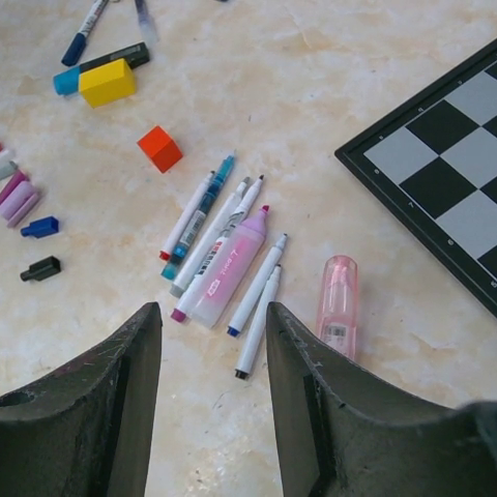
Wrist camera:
Query: How far are the pincers' tips from the pens at (222, 249) in inches? Tell me briefly.
Result: My estimate: 7.5 inches.
Query: how much to nudge the hand left or right for the caps at (15, 192)
(Unit: inches) Answer in a sentence.
Result: It's 7.5 inches to the left.
Query: How far does the camera sit from the pink marker at (230, 274) in inches? Tell me briefly.
Result: Estimated at 12.8 inches.
Query: Compute the lateral displacement of the pink marker at (230, 274) from the center of the fingertips. (Unit: inches) Tell me briefly.
Result: From here, 0.3 inches to the right.
Query: The red cube at (159, 147), left or right of the fingertips, and how much in inches? Answer in a sentence.
Result: I'd say 2.0 inches to the left.
